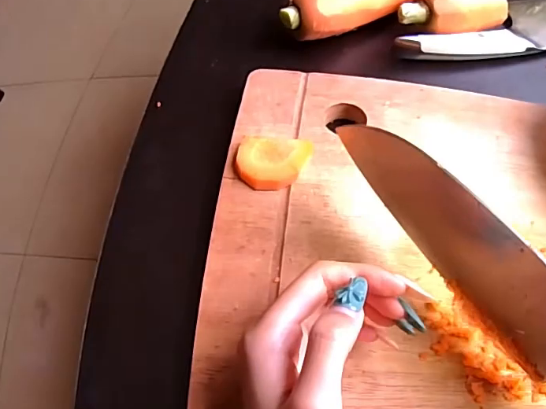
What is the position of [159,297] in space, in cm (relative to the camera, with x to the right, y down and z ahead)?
(-6.8, 5.2, 27.5)

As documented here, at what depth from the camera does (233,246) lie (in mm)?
283

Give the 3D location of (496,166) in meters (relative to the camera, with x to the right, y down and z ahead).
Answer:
(0.149, -0.028, 0.302)

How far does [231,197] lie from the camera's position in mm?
300

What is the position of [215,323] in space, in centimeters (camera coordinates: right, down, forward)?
(-3.3, 6.4, 26.1)

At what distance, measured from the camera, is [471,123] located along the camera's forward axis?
320mm

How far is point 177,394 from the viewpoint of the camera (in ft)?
0.80

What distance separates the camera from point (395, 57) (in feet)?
1.26

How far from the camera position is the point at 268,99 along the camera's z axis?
0.34 meters

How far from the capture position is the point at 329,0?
35.6 centimetres

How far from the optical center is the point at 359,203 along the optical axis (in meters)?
0.29

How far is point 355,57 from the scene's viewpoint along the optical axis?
385 millimetres
